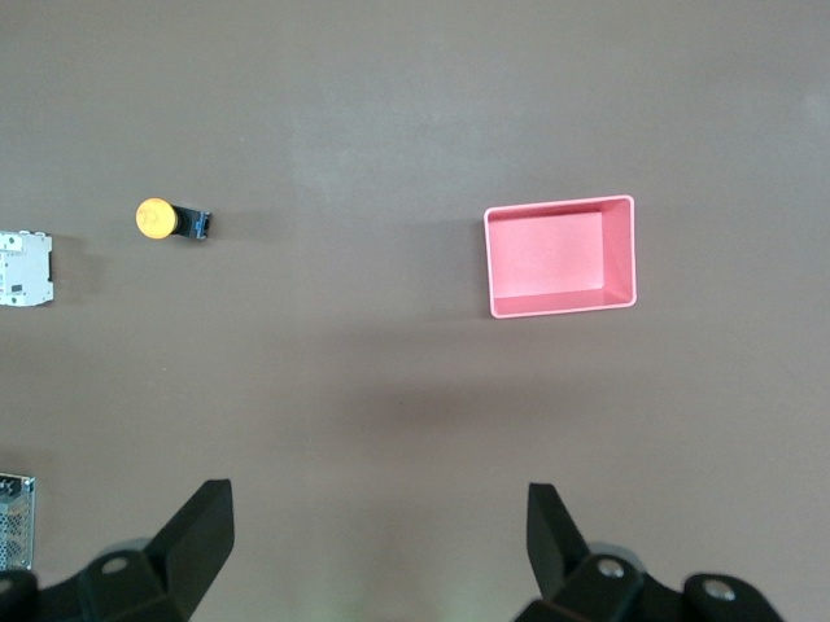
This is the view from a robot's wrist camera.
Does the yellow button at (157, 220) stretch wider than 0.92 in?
yes
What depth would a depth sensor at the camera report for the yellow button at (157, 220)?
Depth: 19.1 in.
